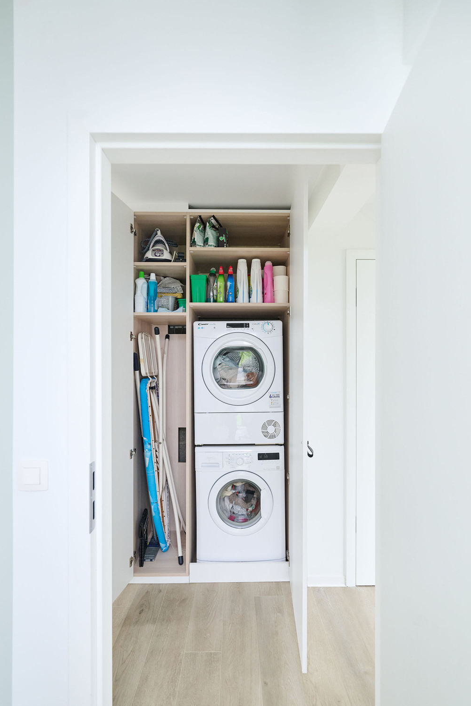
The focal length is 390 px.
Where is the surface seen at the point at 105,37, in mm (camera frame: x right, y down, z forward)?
(-332, -808, 1012)

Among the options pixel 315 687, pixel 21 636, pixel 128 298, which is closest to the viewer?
pixel 21 636

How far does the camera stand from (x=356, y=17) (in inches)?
39.6

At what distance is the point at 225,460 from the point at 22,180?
1964 mm

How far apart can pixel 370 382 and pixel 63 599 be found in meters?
2.06

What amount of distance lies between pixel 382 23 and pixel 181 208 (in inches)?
69.2

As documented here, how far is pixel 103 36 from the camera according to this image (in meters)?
1.01

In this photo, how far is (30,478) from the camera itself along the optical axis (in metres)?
1.02

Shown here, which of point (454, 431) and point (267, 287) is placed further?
point (267, 287)

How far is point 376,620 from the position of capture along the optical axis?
1038mm

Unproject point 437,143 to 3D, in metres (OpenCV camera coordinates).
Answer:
(0.38, -0.40, 0.74)

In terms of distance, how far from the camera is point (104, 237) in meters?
1.11

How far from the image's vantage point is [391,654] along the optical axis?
0.95 meters

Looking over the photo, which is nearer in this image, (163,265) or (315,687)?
(315,687)

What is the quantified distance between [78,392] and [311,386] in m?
1.78

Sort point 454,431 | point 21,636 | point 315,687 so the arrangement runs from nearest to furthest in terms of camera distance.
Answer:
point 454,431 → point 21,636 → point 315,687

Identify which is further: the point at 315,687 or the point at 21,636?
the point at 315,687

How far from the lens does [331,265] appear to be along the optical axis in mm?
2544

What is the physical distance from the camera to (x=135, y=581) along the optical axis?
8.20ft

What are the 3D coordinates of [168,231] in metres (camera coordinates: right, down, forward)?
(-0.48, -0.88, 2.84)

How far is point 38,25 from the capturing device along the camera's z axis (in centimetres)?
101

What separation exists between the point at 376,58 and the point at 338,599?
2.64 m

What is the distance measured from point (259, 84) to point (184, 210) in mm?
1663
